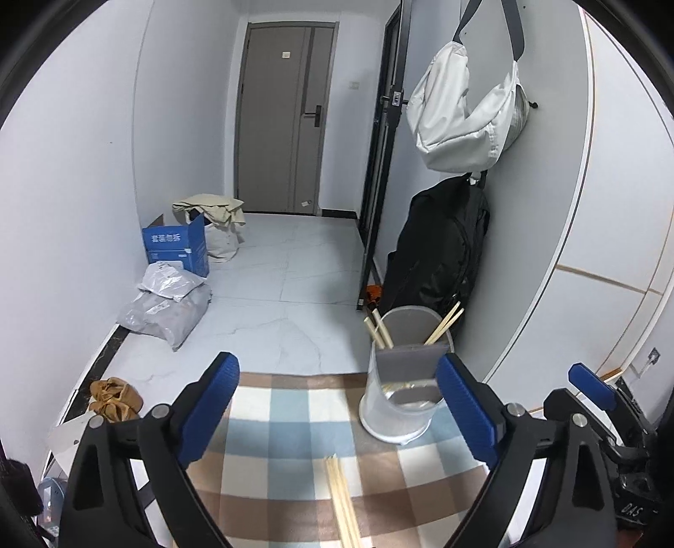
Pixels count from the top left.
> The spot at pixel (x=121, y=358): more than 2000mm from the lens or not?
no
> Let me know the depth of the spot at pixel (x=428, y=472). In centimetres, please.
Maybe 28.5cm.
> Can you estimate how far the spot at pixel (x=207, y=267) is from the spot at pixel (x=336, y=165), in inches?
58.9in
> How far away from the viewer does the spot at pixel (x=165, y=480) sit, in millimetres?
It's roughly 40mm from the lens.
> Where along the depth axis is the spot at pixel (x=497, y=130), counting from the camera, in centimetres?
It's about 29.0cm away.
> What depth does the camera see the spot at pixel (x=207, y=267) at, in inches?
Depth: 53.2in.
